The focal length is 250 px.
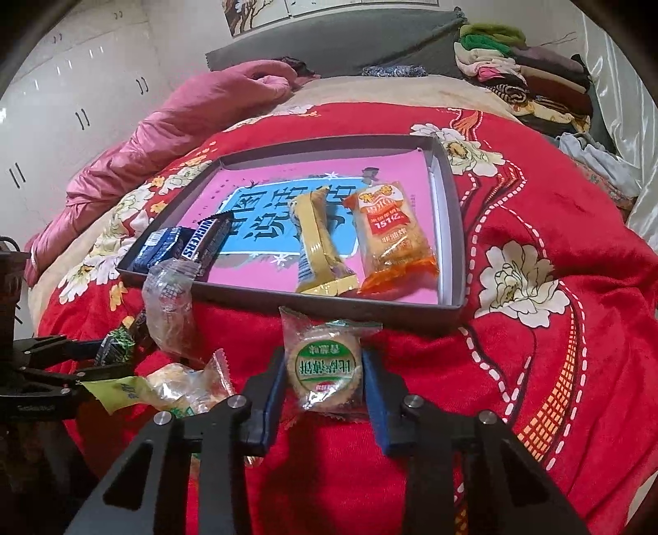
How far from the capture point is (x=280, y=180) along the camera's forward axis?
0.273 meters

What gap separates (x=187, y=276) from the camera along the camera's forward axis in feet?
0.431

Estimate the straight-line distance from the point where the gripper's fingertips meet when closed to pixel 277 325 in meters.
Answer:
0.033

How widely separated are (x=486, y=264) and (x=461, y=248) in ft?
0.141

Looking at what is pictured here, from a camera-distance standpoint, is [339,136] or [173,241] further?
[339,136]

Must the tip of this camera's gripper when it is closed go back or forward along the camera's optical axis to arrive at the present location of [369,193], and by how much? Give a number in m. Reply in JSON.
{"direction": "forward", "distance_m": 0.049}

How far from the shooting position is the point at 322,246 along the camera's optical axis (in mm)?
150

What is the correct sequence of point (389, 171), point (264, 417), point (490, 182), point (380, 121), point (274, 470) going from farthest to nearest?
point (380, 121) → point (389, 171) → point (490, 182) → point (274, 470) → point (264, 417)

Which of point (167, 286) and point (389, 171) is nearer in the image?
point (167, 286)

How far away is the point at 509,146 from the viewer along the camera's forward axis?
0.845 ft

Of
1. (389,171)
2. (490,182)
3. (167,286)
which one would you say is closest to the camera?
(167,286)

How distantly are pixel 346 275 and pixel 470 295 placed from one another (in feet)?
0.273

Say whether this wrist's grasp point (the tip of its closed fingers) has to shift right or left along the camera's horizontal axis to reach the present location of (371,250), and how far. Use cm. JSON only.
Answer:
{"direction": "right", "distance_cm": 2.5}

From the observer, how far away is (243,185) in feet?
0.952

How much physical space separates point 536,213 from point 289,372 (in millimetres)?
213

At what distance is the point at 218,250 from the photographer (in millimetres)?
215

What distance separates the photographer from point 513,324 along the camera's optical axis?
0.112 m

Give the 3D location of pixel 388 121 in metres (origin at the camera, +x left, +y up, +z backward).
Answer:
(-0.111, 0.294, -0.367)

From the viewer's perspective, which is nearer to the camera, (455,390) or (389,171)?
(455,390)

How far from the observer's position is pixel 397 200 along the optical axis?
0.536ft

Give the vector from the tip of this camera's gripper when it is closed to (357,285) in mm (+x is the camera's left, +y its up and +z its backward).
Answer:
(-17, 38, -12)

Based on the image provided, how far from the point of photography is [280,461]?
0.101 meters

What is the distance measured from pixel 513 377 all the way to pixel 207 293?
0.186 m

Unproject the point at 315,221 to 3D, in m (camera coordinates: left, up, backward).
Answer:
(0.007, 0.043, -0.161)

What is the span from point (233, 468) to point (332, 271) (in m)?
0.116

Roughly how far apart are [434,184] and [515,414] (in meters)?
0.196

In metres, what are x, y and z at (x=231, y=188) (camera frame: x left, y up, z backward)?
(0.121, 0.128, -0.291)
